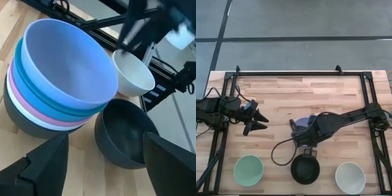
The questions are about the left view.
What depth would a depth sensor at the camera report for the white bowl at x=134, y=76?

61.7 cm

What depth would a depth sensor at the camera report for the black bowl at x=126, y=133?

44.4 cm

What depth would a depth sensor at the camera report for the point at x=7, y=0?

55.0 cm

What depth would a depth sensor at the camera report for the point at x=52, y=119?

25.7 cm

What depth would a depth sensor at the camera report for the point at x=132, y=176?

42.0 cm

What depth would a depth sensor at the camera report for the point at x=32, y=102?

24.6 cm

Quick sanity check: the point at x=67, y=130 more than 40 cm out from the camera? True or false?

false

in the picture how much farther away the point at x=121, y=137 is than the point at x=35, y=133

15.5 cm

